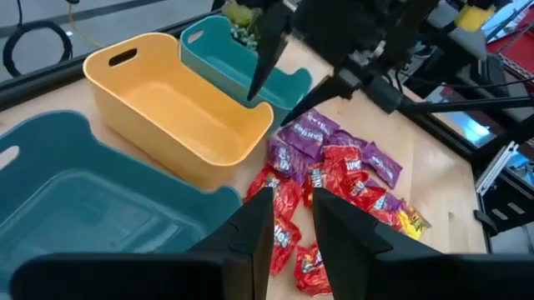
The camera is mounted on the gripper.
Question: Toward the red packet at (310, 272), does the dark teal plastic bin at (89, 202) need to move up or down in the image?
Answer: down

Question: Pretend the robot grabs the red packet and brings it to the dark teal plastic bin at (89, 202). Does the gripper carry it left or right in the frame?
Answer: left

